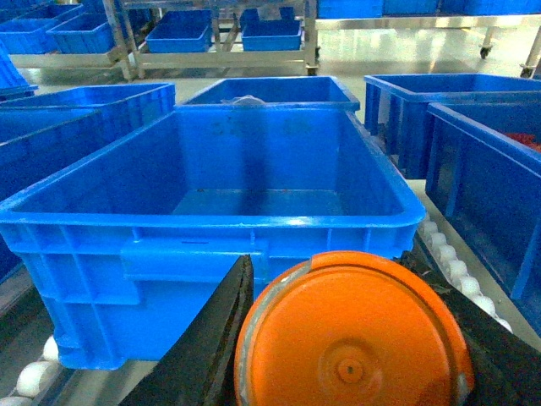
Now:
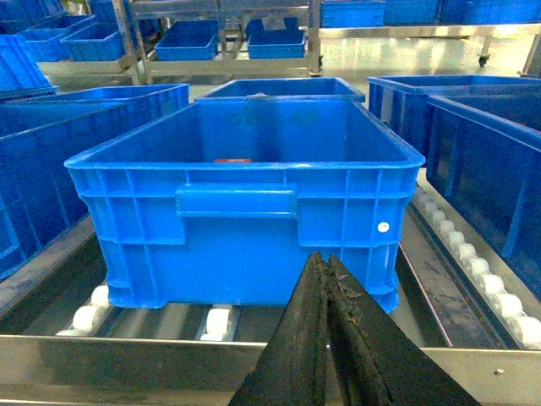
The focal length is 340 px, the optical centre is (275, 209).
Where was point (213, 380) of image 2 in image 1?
out of view
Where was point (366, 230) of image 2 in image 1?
hidden
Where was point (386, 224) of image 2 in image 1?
hidden
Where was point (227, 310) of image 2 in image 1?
hidden
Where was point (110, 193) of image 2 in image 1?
[46, 249]
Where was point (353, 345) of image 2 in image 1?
on the gripper
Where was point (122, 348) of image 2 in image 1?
out of view
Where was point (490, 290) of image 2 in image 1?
hidden
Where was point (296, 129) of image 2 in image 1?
[284, 140]
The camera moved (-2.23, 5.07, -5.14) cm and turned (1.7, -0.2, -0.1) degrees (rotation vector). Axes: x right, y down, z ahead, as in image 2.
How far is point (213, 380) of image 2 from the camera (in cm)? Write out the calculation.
In image 1: out of view, so can't triangulate
Depth by eye ≈ 30.7 cm
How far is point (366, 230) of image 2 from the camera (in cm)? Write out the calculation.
In image 1: hidden, so can't triangulate
Depth by eye ≈ 30.3 cm
